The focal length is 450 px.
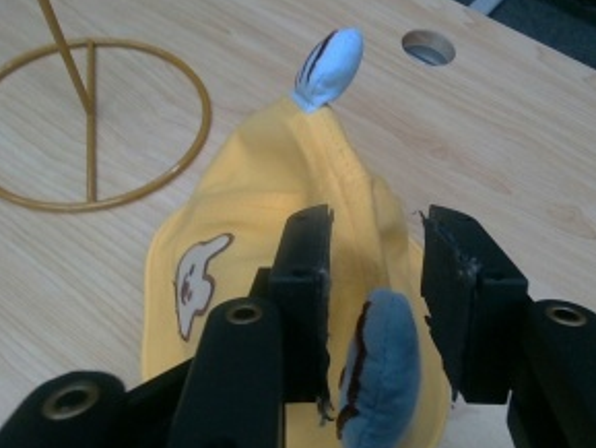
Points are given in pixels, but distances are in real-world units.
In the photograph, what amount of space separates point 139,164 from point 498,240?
0.25 meters

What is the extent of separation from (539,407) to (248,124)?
0.579 feet

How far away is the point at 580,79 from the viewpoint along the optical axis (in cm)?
38.7

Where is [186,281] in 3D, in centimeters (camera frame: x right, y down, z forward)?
(-4.6, 2.4, 19.0)

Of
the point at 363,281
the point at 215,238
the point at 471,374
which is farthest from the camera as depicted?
the point at 215,238

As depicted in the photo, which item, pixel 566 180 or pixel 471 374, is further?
pixel 566 180

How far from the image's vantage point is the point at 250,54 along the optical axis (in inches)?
14.59

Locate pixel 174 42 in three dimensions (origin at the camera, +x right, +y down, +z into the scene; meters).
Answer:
(-0.099, -0.147, 0.371)

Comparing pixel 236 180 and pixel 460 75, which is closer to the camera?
pixel 236 180

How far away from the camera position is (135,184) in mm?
298

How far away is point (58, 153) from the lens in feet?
1.01

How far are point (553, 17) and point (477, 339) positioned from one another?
1.77 meters

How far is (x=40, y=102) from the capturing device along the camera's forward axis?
32.9 centimetres

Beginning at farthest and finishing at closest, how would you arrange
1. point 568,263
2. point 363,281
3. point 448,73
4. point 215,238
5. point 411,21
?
point 411,21
point 448,73
point 568,263
point 215,238
point 363,281

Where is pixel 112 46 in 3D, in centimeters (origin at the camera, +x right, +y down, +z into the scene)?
(-14.5, -14.0, 36.5)

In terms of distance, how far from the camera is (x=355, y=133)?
33.4 cm

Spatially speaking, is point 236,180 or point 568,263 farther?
point 568,263

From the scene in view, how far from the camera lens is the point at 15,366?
237 millimetres

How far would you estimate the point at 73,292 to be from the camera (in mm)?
259

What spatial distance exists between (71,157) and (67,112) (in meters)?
0.04

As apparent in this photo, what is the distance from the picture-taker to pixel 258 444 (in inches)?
1.89

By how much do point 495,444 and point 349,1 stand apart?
0.38 m
